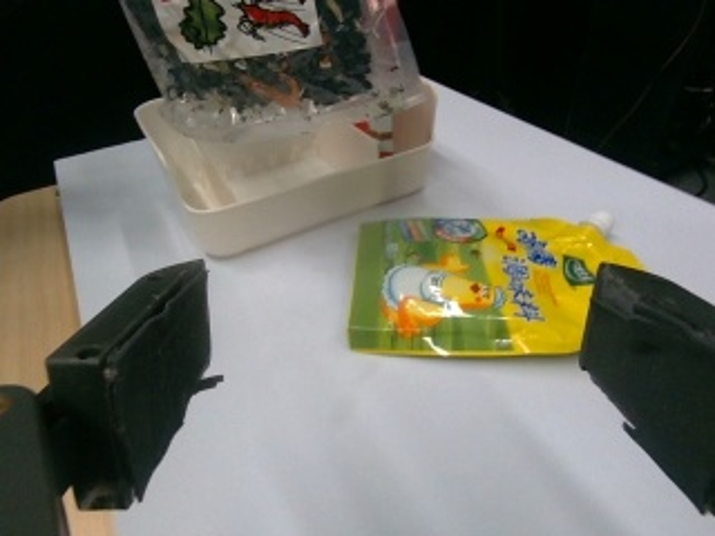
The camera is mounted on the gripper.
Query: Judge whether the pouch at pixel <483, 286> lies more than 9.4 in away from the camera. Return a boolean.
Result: True
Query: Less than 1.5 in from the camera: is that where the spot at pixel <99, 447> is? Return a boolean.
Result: False
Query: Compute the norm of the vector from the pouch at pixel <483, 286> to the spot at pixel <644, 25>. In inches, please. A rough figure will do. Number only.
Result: 52
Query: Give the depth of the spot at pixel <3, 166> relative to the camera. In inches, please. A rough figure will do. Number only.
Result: 47
